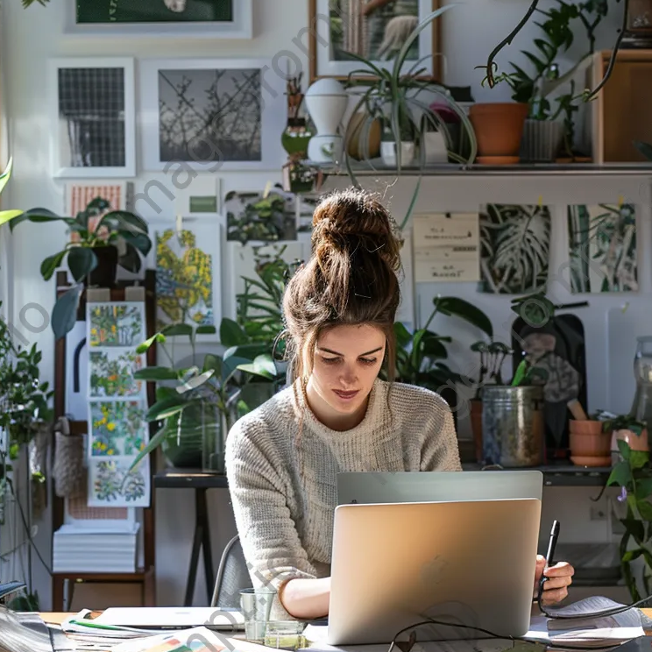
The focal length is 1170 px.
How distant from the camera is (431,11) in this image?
146 inches

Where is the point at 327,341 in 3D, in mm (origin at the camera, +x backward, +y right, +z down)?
(-2231, 2, 29)

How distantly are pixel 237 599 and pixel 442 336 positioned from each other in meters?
1.62

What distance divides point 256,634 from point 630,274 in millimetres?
2305

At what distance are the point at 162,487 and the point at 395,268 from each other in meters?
1.42

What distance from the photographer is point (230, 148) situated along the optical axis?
3752 millimetres

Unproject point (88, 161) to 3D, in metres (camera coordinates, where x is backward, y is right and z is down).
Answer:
(-3.75, -0.76, -0.53)

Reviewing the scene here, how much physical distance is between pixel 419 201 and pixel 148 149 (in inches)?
34.8

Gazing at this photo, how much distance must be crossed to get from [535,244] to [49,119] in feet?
5.27

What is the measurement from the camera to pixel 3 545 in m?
3.59

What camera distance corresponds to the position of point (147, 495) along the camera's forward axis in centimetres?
364

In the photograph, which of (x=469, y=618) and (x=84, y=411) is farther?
(x=84, y=411)

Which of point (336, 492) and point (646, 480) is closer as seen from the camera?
point (336, 492)

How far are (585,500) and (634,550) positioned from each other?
450mm

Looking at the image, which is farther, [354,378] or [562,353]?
[562,353]

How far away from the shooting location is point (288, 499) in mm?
2309

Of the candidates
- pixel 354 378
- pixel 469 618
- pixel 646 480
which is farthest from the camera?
pixel 646 480

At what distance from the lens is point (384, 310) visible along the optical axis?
2.26 meters

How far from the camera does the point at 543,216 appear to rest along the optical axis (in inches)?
148

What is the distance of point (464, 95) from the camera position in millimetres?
3624

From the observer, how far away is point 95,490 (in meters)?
3.64

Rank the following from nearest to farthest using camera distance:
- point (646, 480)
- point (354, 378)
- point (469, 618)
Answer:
1. point (469, 618)
2. point (354, 378)
3. point (646, 480)

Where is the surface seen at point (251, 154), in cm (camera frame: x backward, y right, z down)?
(-375, -24, -55)
